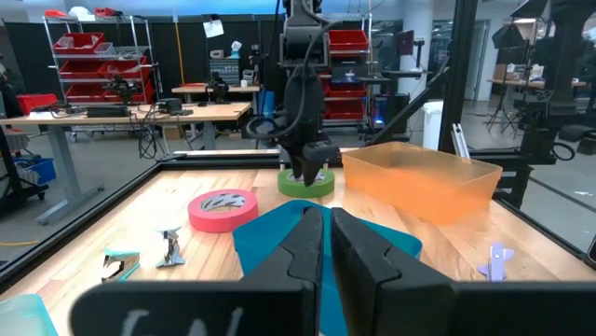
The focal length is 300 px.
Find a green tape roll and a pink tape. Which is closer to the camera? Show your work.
Green tape roll: pixel (292, 188), depth ≈ 60.0 cm
Pink tape: pixel (208, 222), depth ≈ 47.0 cm
Comparison: 47.0 < 60.0
Closer to the camera: pink tape
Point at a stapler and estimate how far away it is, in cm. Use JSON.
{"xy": [116, 272], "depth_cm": 38.5}
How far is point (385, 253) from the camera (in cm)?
7.0
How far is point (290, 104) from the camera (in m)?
0.479
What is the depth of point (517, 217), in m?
0.504
